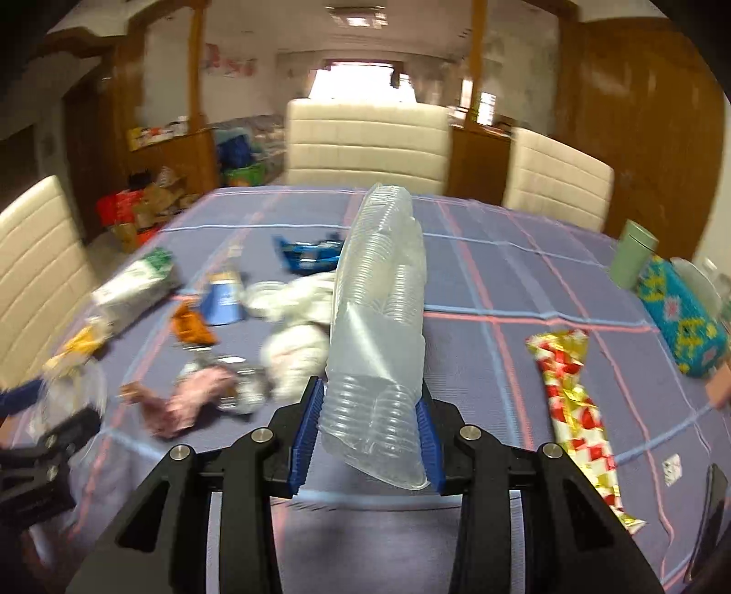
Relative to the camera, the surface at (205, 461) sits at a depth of 6.4 centimeters.
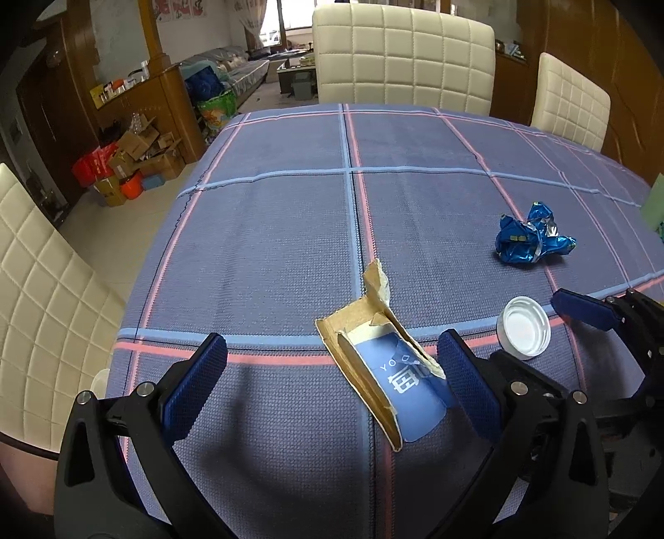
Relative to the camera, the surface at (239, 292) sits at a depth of 16.0 centimeters.
